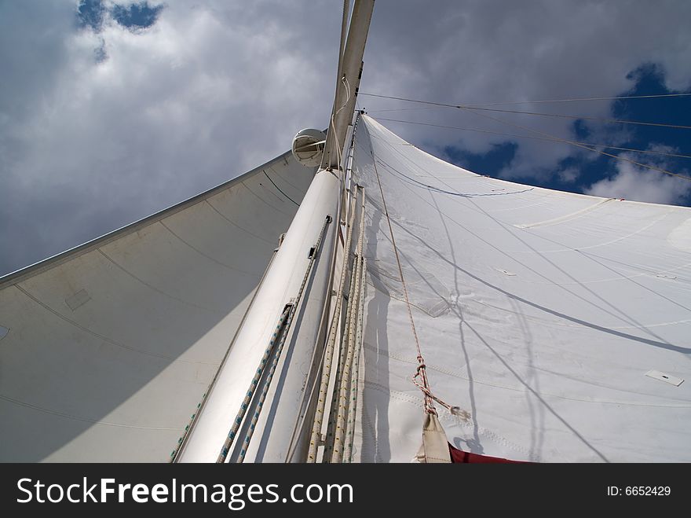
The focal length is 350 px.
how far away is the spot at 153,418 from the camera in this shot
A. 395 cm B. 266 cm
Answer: B.
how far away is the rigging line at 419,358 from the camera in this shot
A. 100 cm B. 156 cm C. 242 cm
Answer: C.
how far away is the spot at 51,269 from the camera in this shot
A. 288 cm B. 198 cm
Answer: A.
